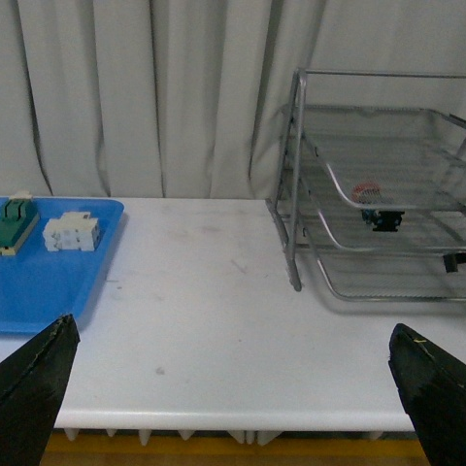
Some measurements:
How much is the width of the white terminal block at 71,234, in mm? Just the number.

83

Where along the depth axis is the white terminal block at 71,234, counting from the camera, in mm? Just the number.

592

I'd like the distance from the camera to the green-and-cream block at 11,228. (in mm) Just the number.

605

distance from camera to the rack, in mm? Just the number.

685

